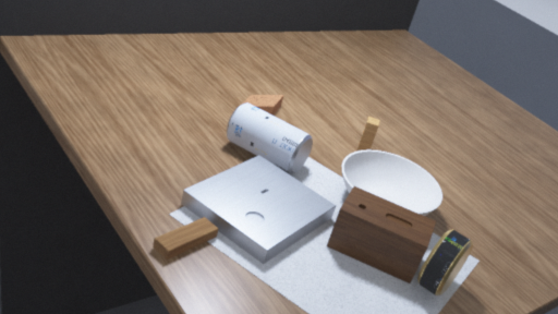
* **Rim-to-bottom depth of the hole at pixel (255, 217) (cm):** 0.3
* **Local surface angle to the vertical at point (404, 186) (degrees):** 49
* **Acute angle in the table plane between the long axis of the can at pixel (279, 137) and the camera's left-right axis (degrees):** 31
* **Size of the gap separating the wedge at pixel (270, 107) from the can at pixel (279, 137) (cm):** 7.9
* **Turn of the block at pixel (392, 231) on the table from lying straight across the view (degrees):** 23
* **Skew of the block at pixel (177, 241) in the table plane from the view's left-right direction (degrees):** 46
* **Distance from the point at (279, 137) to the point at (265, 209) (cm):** 14.3
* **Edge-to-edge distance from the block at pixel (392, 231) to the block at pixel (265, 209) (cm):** 1.4
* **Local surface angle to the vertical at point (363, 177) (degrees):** 50
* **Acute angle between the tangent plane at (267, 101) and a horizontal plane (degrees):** 22
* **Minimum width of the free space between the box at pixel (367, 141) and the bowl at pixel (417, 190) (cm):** 6.3
